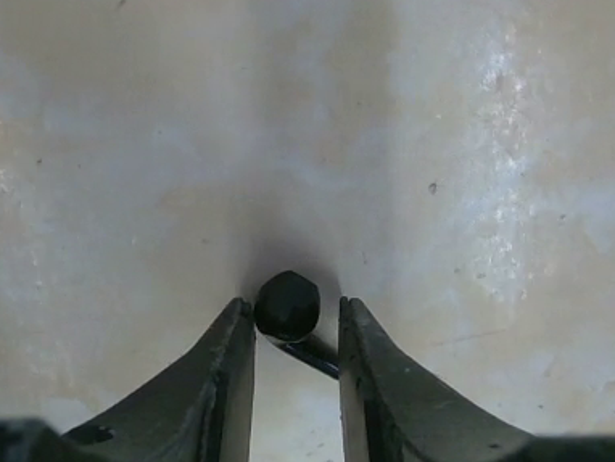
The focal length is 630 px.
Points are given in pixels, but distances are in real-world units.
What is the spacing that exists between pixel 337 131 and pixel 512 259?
0.181ft

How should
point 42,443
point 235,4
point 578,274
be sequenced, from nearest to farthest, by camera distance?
1. point 42,443
2. point 235,4
3. point 578,274

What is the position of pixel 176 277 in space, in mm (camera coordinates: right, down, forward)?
(-31, 11, 146)

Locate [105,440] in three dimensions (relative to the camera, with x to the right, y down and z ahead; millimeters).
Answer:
(-23, 24, 71)

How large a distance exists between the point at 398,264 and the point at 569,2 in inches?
2.70

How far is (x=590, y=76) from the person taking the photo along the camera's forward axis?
5.55 inches

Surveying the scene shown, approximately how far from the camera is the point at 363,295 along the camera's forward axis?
0.15 meters

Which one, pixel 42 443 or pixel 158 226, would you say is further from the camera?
pixel 158 226

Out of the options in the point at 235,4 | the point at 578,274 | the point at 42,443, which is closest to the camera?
the point at 42,443

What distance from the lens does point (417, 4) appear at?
0.13 m

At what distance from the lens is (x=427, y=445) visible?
7.0cm

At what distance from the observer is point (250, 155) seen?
0.14m

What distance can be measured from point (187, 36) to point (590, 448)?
0.374 ft

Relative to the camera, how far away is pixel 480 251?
15.3 cm

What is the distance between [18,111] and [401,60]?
81mm

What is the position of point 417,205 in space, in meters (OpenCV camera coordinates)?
(0.026, -0.006, 0.147)

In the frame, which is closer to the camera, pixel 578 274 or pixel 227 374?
pixel 227 374

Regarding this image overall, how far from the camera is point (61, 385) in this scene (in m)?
0.15

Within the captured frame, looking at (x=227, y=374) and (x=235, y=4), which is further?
(x=235, y=4)

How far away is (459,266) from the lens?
15.4 centimetres

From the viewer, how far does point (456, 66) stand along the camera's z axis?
0.14 metres

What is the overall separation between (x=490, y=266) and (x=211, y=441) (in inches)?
3.89
